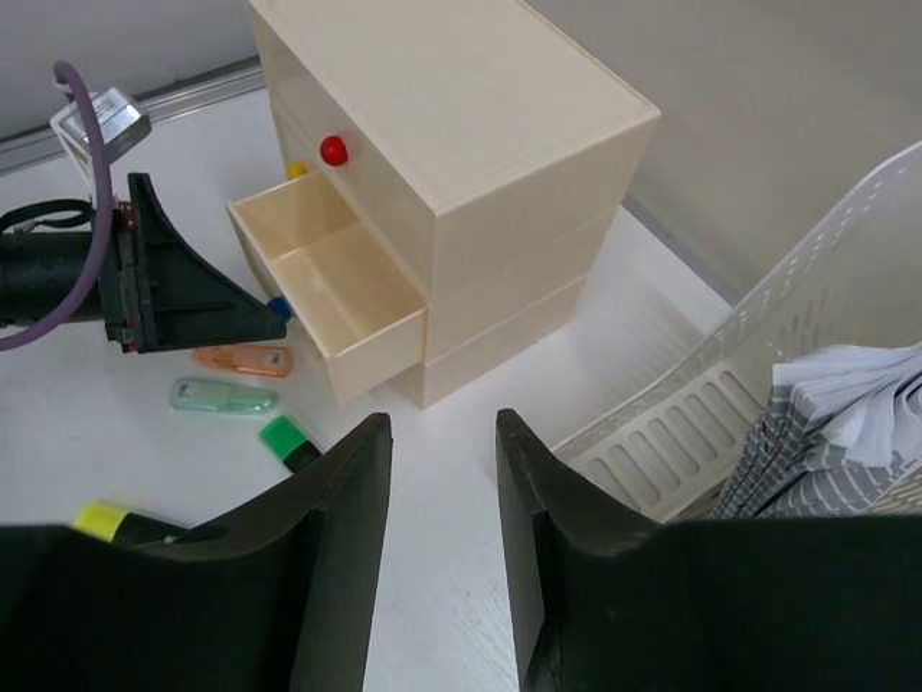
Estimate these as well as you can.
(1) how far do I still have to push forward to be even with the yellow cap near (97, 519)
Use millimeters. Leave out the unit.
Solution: 90
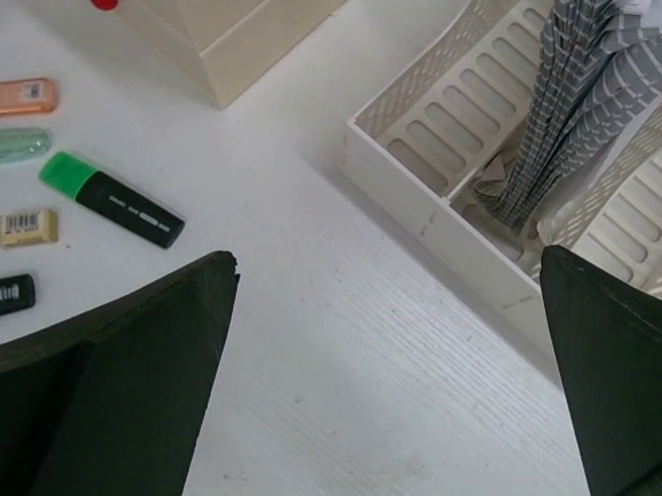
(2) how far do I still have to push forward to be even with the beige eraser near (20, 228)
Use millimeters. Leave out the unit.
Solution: 132
